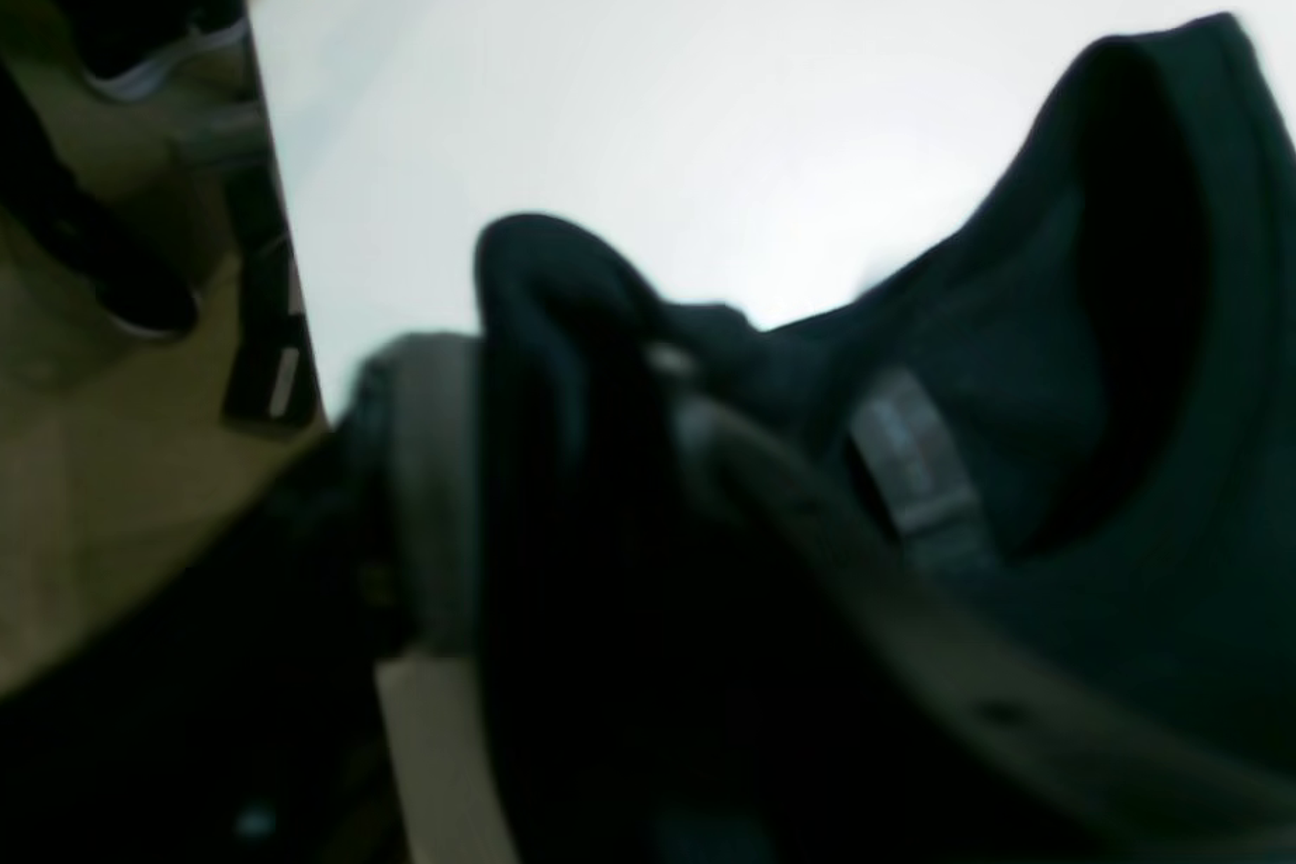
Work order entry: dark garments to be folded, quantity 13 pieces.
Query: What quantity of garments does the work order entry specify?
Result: 13 pieces
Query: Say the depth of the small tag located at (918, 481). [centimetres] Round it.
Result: Maybe 17 cm.
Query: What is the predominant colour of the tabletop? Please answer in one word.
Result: White
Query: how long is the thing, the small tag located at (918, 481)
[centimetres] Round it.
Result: It measures roughly 5 cm.
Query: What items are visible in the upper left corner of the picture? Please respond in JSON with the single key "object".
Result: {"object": "shoes"}
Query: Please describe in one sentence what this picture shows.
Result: A close, somewhat blurred view shows dark fabric on a white surface, with dark gripper parts in the foreground and a person's shoes on the floor at the upper left.
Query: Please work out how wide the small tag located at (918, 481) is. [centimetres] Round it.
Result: Approximately 2 cm.
